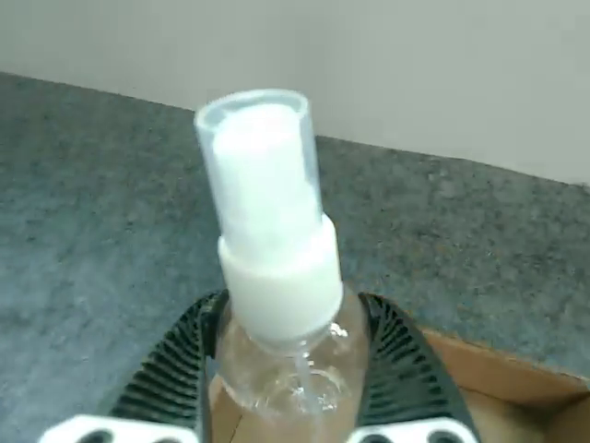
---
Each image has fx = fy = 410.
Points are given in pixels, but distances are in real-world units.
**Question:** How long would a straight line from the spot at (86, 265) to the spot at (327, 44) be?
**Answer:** 0.211m

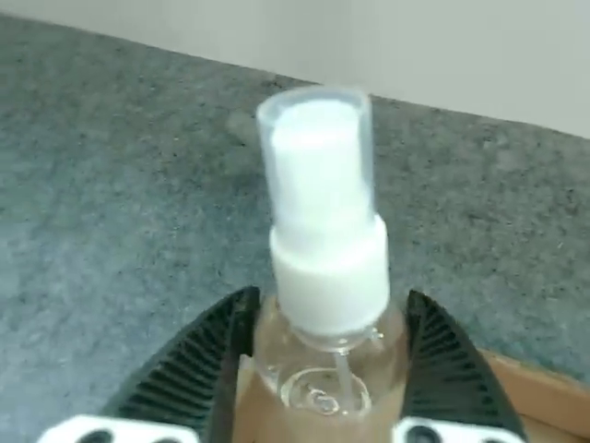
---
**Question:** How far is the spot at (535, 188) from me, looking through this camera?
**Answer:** 0.219m

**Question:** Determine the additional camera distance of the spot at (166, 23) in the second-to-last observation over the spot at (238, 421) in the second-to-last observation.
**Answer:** 0.101m

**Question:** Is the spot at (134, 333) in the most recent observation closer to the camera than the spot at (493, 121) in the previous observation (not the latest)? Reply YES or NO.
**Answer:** YES

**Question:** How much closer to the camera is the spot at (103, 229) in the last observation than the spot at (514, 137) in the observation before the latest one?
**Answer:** 0.042m

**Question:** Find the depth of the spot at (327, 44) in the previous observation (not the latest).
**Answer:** 0.268m

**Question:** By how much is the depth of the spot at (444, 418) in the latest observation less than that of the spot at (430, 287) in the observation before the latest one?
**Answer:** 0.164m

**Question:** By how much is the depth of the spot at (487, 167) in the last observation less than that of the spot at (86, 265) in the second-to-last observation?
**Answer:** 0.043m

